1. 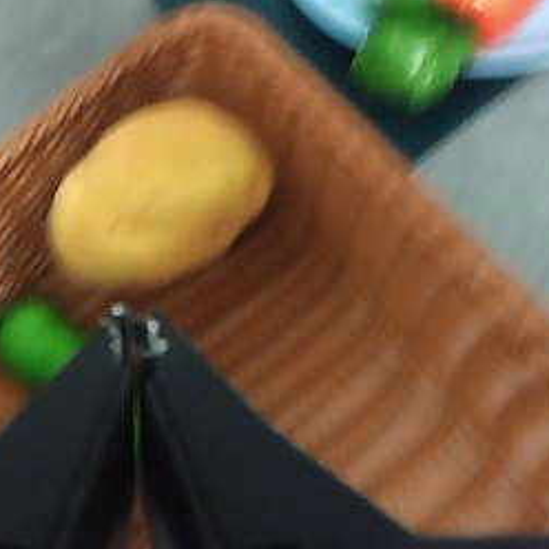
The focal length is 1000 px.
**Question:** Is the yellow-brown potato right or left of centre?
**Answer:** Left

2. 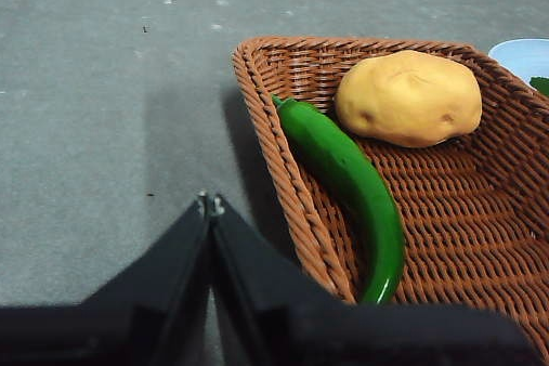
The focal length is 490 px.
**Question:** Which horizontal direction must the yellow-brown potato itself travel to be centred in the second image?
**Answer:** Left

